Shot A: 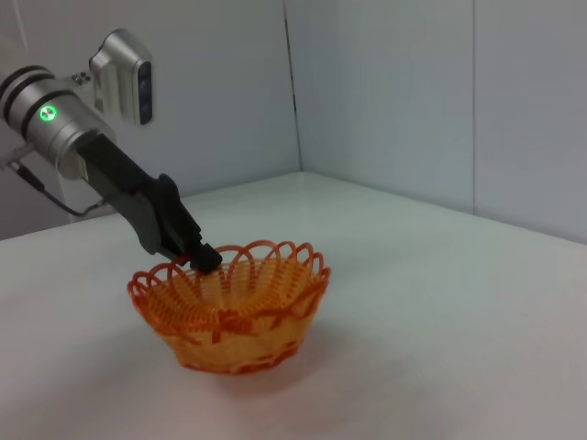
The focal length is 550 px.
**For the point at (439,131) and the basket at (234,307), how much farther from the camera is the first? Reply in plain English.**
27.0 centimetres behind.

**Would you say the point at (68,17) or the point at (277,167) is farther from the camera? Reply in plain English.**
The point at (277,167) is the farther one.

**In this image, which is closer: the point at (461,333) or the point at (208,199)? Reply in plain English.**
It looks like the point at (461,333) is nearer.

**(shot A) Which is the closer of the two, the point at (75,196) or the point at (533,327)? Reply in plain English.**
Looks like the point at (533,327).

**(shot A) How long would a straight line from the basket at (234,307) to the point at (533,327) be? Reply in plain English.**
Estimated: 22.5 centimetres.

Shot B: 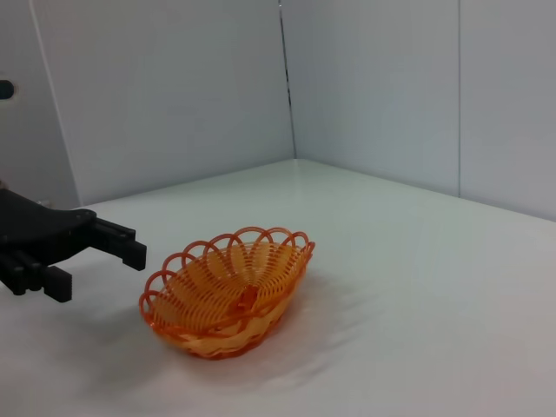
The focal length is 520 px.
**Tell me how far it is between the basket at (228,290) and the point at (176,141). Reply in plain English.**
My estimate is 53.6 centimetres.

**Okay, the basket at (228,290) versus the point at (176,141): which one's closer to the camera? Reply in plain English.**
The basket at (228,290) is nearer.

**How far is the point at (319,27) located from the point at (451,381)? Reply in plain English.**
About 69.0 centimetres, straight-line.

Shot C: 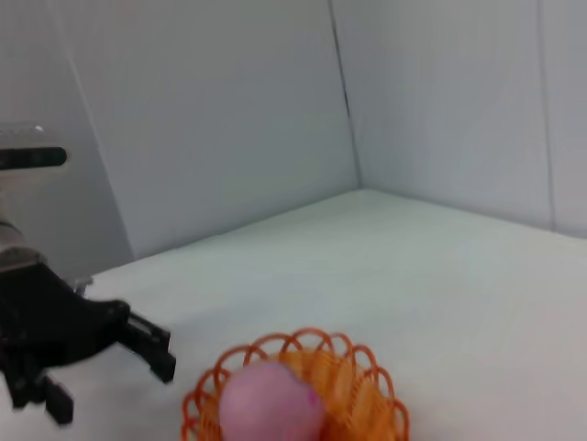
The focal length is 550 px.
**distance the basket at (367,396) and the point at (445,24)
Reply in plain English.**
The distance is about 50.8 centimetres.

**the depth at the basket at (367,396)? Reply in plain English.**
It's 35.1 centimetres away.

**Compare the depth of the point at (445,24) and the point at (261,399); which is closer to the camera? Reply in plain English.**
It's the point at (261,399).

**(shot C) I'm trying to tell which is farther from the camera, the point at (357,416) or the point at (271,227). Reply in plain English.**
The point at (271,227), I'd say.

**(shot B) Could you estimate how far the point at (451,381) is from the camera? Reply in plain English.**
Around 33.4 centimetres.

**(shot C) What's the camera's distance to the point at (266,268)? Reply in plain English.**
Looks like 69.1 centimetres.

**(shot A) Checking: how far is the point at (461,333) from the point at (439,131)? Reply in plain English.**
About 35.3 centimetres apart.

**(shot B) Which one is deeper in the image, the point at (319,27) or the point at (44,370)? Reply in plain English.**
The point at (319,27), I'd say.

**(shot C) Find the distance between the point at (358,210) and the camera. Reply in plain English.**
Estimated at 86.0 centimetres.

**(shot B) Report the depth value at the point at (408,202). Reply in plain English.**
Its depth is about 68.9 centimetres.

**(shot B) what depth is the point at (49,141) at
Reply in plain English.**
Somewhere near 88.4 centimetres.

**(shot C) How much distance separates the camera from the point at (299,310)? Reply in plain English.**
Approximately 55.8 centimetres.

